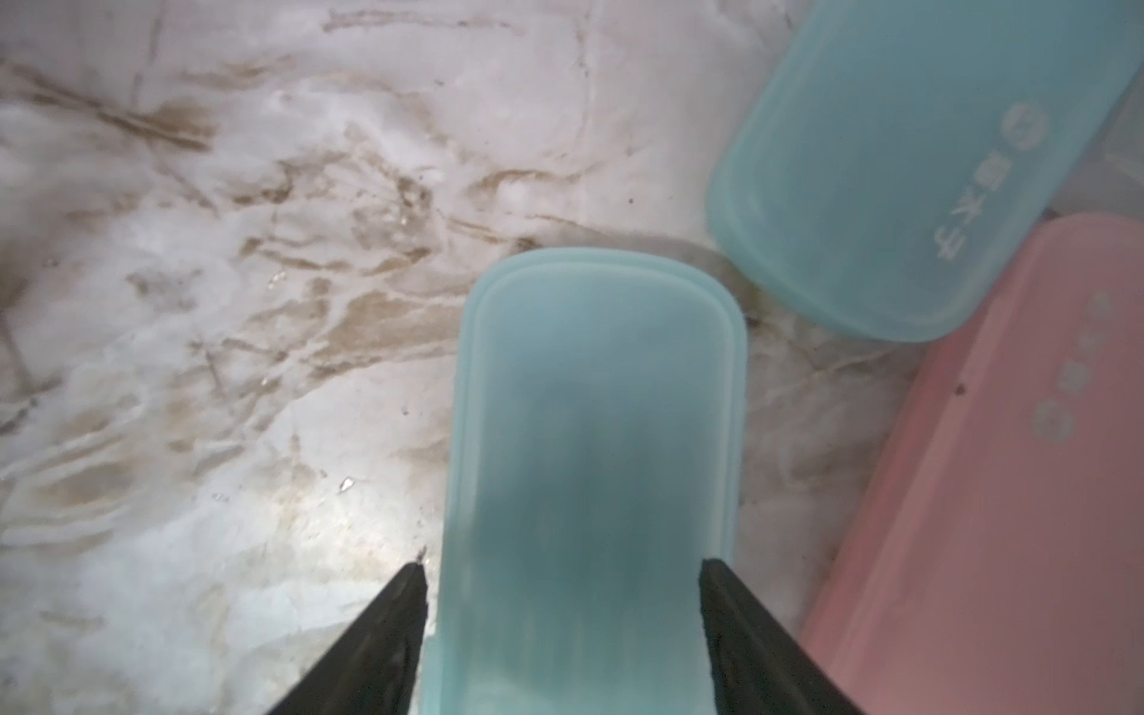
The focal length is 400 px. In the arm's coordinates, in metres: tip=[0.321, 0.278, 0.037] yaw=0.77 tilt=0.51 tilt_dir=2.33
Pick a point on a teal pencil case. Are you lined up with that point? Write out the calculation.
Teal pencil case: at (594, 383)
Going straight down, the gripper lands at: (565, 550)
Offset right in the picture ≈ 0.008 m
Offset up in the picture ≈ 0.044 m
Picture right, in the arm's axes = (cos(yaw), sin(yaw)) = (cos(0.77), sin(0.77)) = (0.718, 0.696)
Picture up, in the arm's axes = (-sin(yaw), cos(yaw)) = (-0.696, 0.718)
Move = offset right × picture right + offset up × picture up = 0.008 × (0.718, 0.696) + 0.044 × (-0.696, 0.718) = (-0.025, 0.037) m
Goal = tip + move = (0.321, 0.278) + (-0.025, 0.037) = (0.296, 0.315) m
Length of the move = √((-0.025)² + 0.037²) = 0.045 m
Lined up (within 0.02 m)? 0.045 ≥ 0.02, so no
